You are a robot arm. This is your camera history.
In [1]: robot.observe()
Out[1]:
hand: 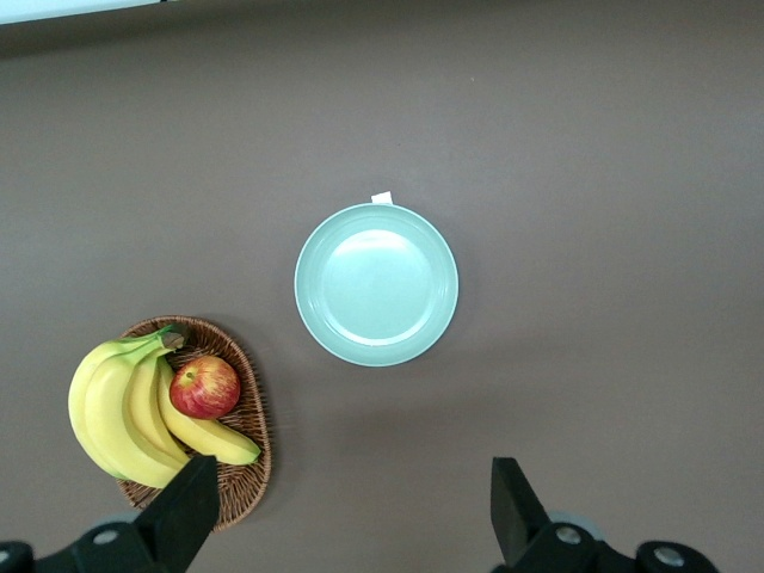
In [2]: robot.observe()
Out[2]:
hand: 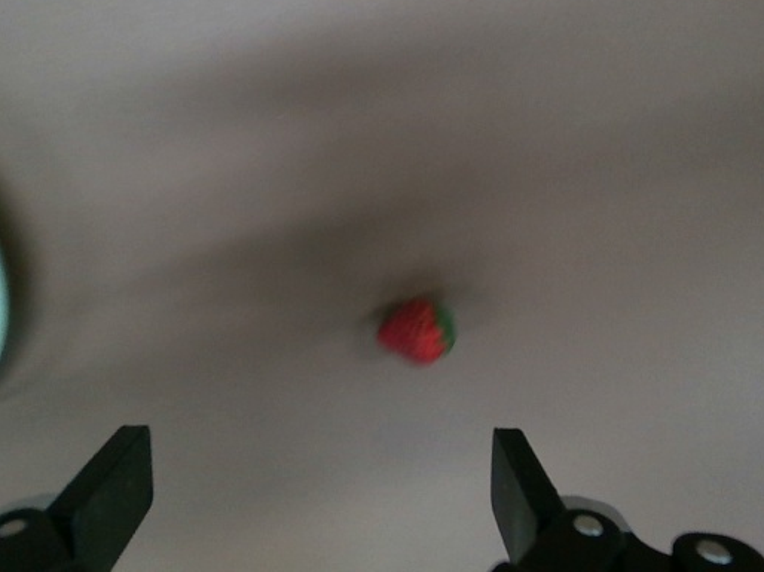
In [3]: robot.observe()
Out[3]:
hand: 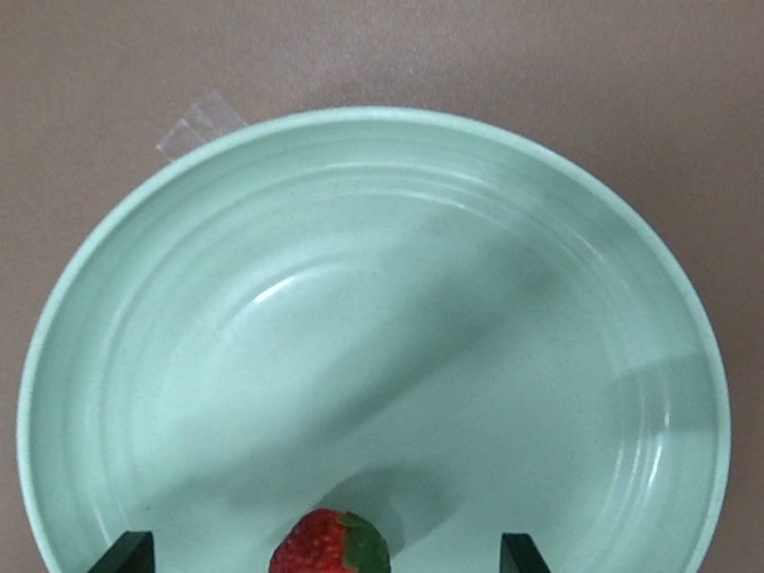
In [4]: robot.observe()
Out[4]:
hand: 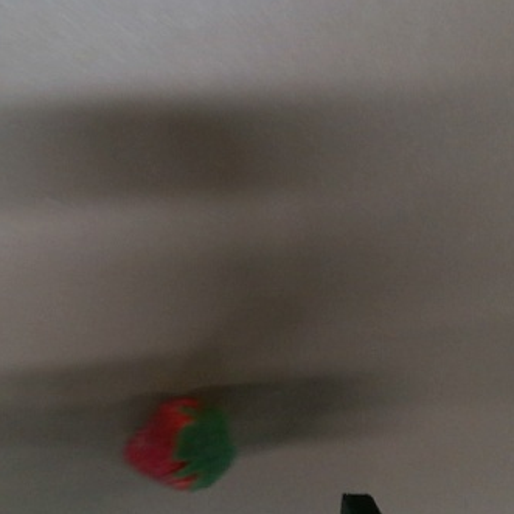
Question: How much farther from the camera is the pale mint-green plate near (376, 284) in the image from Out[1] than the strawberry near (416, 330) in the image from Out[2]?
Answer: 295 millimeters

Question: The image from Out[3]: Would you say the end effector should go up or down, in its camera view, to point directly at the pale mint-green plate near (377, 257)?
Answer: Up

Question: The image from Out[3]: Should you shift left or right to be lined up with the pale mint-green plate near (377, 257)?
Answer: Right

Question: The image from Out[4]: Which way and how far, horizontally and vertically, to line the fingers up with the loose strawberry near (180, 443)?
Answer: 3 millimeters right, then 4 millimeters up

